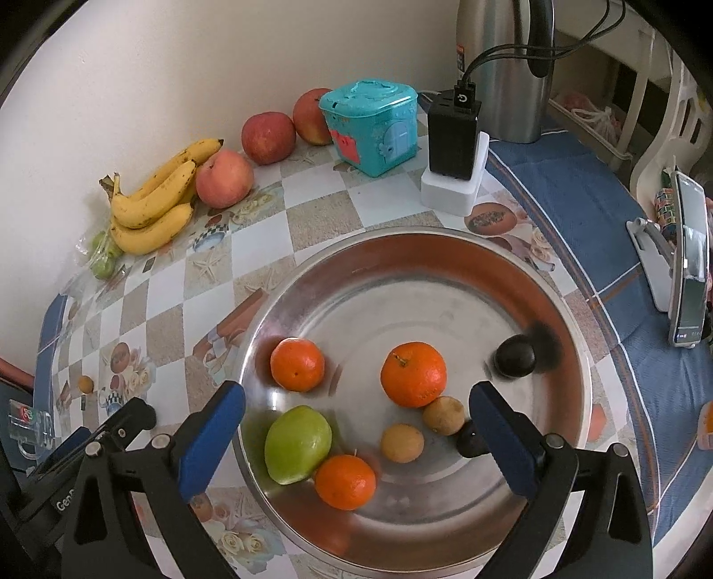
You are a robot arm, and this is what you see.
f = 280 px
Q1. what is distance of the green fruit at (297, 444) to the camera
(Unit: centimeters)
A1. approx. 14.3 cm

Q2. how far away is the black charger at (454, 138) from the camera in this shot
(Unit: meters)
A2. approx. 0.167 m

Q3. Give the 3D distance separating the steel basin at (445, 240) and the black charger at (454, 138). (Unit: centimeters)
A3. approx. 8.1 cm

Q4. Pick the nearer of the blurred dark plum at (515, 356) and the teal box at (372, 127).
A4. the blurred dark plum

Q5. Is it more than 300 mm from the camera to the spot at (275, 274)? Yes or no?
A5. no

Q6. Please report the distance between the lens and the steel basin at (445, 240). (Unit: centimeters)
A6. approx. 18.2 cm

